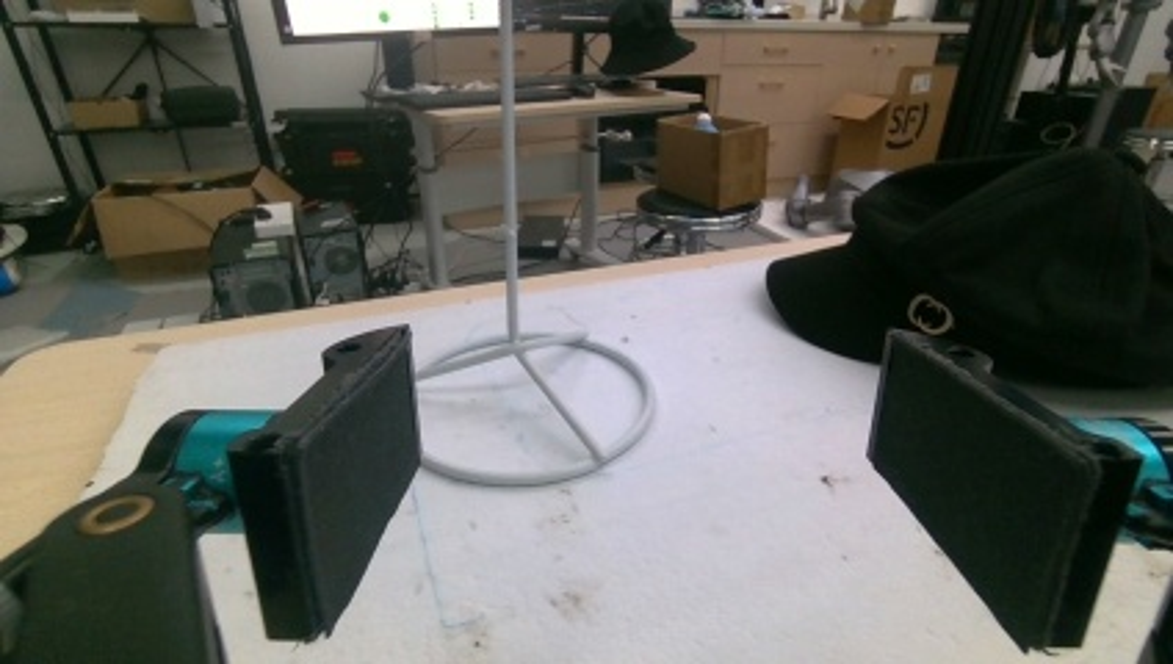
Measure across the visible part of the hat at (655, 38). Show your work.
Real span ≈ 20.1 cm
Edge pixels: (612, 38), (687, 38)
Apparent span = 687 − 612 = 75 px
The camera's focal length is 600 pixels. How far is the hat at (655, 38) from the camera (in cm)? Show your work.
Distance = focal length × real span ÷ apparent span = 600 × 20.1 ÷ 75 = 160.8 cm
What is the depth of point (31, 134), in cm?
234.0
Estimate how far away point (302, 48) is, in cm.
259.6
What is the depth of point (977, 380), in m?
0.08
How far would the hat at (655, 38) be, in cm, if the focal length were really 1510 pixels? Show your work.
Distance = focal length × real span ÷ apparent span = 1510 × 20.1 ÷ 75 = 404.7 cm
